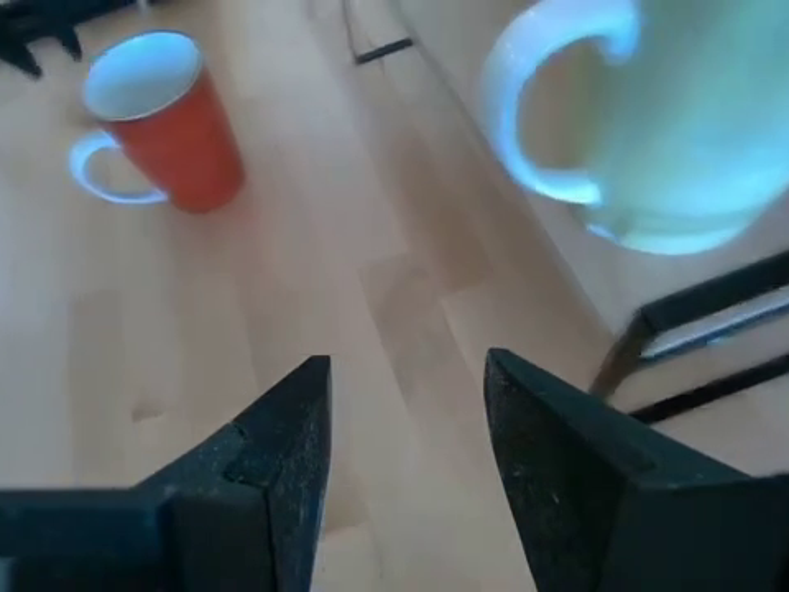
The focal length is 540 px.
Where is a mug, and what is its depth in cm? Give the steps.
Position in the image: (148, 92)
Edge pixels: (89, 111), (231, 127)
Apparent size = √((231 - 89)² + (127 - 111)²) = 143 px
True size ≈ 10.2 cm
Distance from the camera = focal length · true size / apparent size = 540 · 10.2 / 143 = 38.5 cm
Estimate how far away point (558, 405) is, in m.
0.08
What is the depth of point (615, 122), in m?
0.16
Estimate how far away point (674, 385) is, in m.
0.32
